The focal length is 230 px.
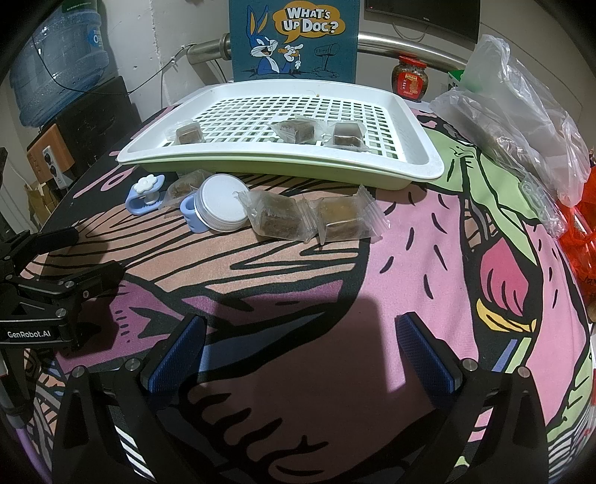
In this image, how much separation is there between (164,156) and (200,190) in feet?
0.233

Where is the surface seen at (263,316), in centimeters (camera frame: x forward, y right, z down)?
(11.6, -1.9, 3.5)

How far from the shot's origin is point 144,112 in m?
0.419

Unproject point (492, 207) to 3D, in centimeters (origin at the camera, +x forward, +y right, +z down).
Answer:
(16.5, 19.1, -4.2)

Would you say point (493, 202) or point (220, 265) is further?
point (493, 202)

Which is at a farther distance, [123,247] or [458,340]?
[123,247]

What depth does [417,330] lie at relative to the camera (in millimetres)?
86

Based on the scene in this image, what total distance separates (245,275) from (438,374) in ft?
0.362

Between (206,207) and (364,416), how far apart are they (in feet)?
0.469

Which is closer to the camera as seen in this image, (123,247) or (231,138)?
(123,247)

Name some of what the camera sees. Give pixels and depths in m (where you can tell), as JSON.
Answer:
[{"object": "water jug", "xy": [56, 56]}, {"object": "cartoon sign", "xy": [294, 37]}, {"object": "white plaster wall", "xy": [174, 33]}, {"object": "tabletop", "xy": [335, 290], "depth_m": 0.124}]

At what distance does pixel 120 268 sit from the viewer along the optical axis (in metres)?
0.127

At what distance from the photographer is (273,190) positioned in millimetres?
176

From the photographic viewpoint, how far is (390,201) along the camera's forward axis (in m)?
0.168

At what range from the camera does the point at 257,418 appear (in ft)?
0.273

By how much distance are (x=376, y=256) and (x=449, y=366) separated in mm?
86

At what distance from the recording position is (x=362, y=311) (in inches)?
4.57

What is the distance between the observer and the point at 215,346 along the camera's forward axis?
0.344 feet
